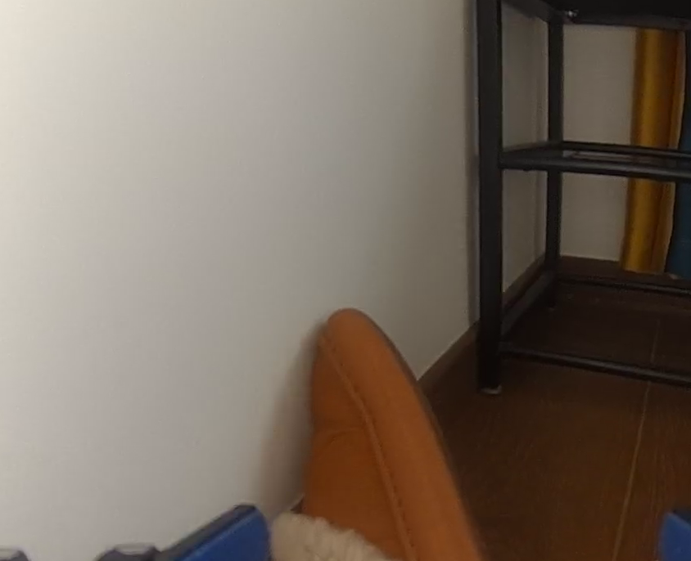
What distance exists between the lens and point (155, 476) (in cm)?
28.1

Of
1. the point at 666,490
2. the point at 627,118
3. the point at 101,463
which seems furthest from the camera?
the point at 627,118

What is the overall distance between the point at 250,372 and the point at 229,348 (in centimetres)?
2.4

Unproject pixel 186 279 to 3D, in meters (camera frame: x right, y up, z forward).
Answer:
(-0.080, 0.002, 0.298)

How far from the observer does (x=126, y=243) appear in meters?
0.264

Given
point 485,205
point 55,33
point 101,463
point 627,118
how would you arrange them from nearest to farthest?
point 55,33 → point 101,463 → point 485,205 → point 627,118

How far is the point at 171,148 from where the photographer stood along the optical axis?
0.921 feet

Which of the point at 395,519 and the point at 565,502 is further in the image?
the point at 565,502

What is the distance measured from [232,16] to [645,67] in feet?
2.271

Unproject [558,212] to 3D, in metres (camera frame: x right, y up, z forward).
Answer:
(0.314, 0.108, 0.870)

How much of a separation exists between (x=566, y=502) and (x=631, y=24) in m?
0.664

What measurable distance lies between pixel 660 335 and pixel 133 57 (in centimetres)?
78.0

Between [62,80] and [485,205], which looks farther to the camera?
[485,205]

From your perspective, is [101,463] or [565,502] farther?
[565,502]

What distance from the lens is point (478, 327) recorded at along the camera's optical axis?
2.157 ft

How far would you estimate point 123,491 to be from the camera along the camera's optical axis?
264 millimetres

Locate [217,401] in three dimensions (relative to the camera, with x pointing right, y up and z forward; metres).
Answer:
(-0.070, -0.063, 0.321)

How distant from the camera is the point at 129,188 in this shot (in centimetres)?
26.1

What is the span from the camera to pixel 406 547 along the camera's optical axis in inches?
11.18

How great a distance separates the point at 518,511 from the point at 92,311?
36.9 cm

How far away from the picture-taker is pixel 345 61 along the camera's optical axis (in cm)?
39.9

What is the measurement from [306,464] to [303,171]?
0.585 ft

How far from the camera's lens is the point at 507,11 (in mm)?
668
